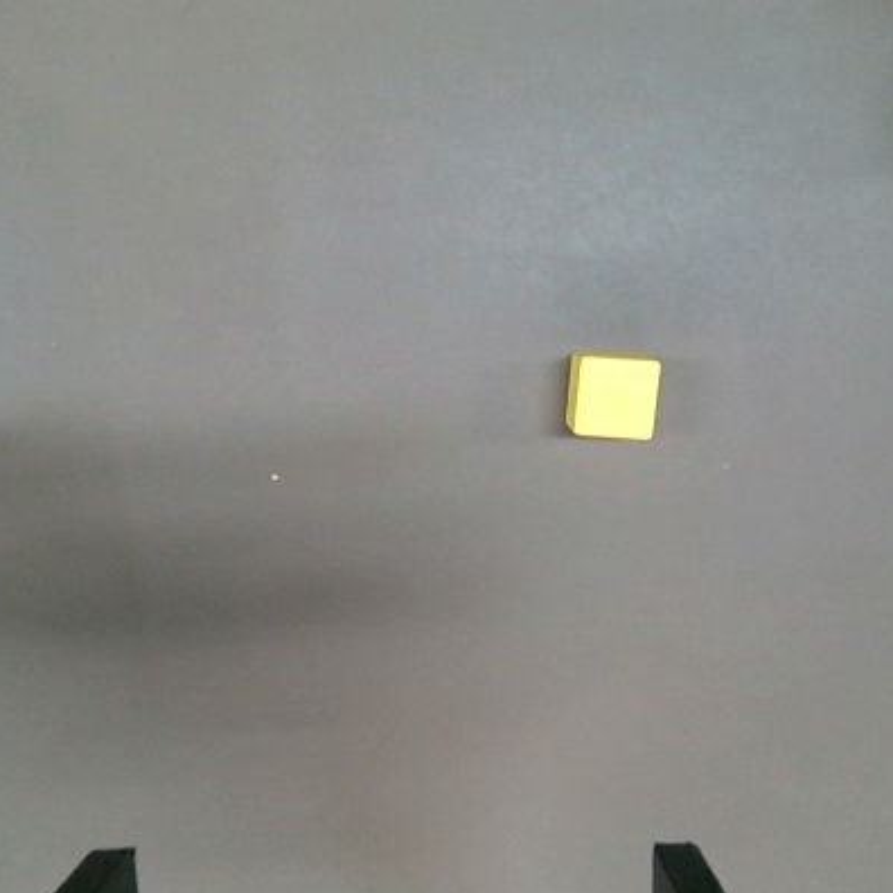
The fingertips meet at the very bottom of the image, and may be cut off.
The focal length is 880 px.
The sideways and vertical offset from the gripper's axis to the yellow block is 11.3 cm to the right and 11.2 cm up.
